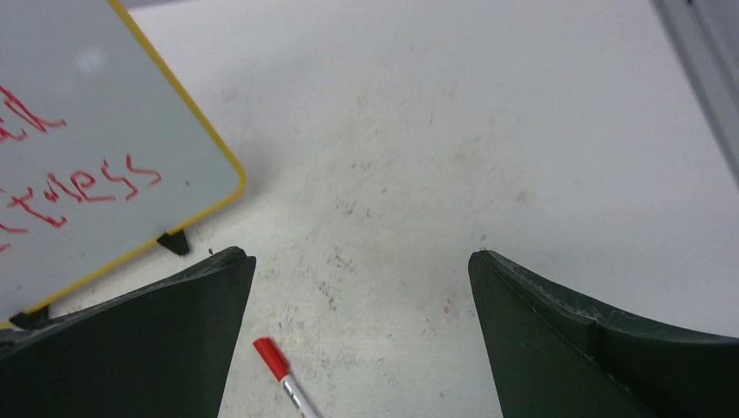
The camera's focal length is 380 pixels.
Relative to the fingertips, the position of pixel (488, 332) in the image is lower.
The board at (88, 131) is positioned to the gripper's left.
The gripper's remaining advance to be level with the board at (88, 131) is 16.2 cm.
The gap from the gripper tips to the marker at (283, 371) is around 22.5 cm.
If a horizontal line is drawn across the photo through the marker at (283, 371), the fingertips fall above it.
